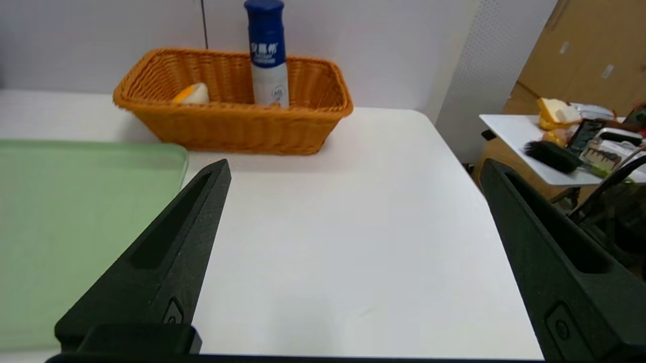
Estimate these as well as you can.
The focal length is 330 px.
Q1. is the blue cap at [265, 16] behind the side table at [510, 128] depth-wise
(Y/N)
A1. N

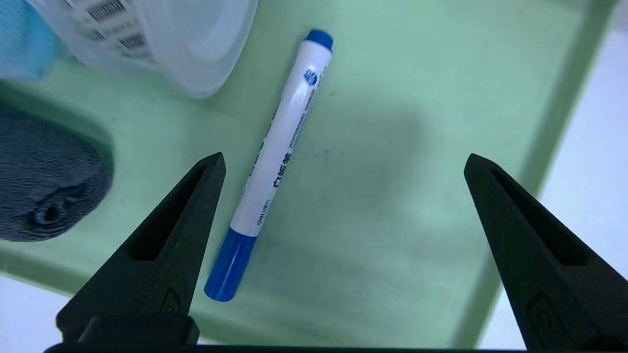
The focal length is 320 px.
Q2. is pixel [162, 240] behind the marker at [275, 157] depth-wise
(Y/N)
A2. N

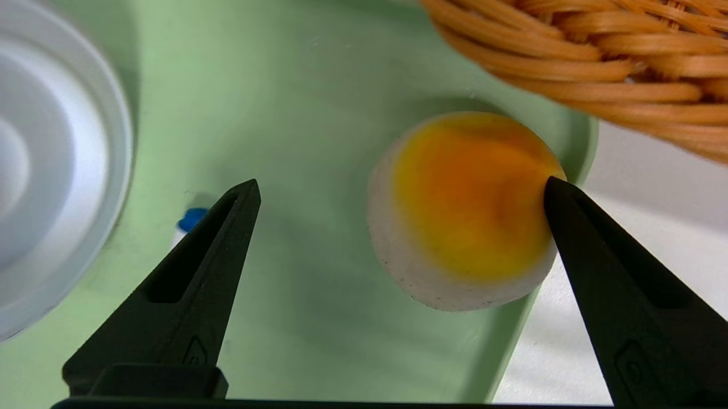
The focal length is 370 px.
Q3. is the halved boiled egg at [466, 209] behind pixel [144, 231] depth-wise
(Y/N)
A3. N

